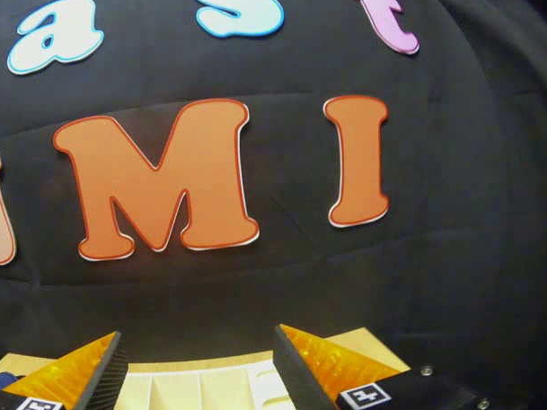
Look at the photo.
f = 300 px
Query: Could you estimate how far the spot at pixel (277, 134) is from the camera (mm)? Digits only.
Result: 482
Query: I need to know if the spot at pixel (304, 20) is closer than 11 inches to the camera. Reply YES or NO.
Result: NO
